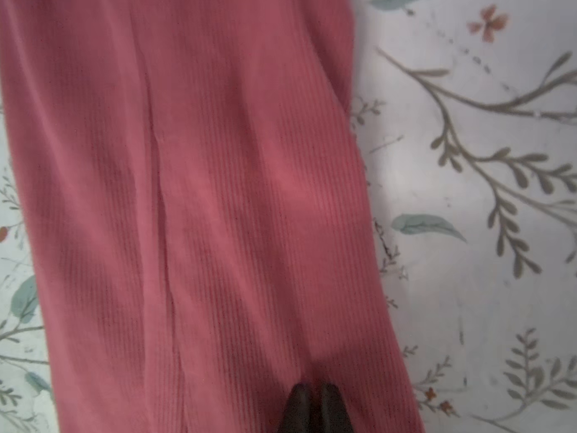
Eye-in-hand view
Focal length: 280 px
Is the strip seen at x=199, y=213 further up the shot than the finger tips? yes
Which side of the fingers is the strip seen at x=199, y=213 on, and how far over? left 0.039 m
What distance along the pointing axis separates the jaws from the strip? 0.029 m
